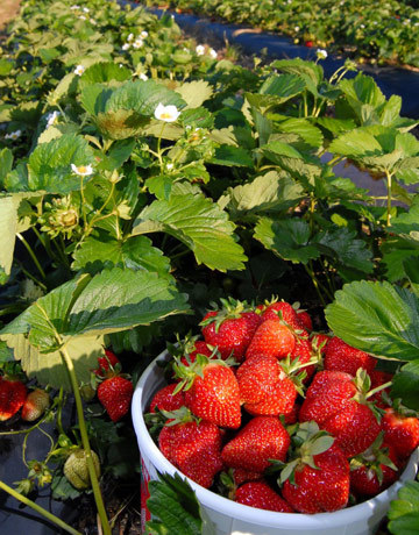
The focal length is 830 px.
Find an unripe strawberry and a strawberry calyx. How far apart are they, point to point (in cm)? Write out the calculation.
Unripe strawberry: at (80, 469), depth ≈ 55.7 cm
Strawberry calyx: at (304, 449), depth ≈ 42.7 cm
Gap across the image ≈ 14.1 cm
Depth gap = 55.7 − 42.7 = 13.0 cm
Distance = √(gap across the image² + depth gap²) = √(14.1² + 13.0²) = 19.2 cm
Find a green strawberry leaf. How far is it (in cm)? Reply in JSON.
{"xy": [194, 229], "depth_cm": 57.5}
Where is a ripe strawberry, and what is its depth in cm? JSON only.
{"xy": [342, 409], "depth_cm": 44.5}
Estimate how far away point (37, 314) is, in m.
0.498
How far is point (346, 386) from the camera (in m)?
0.449
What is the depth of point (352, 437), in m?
0.443
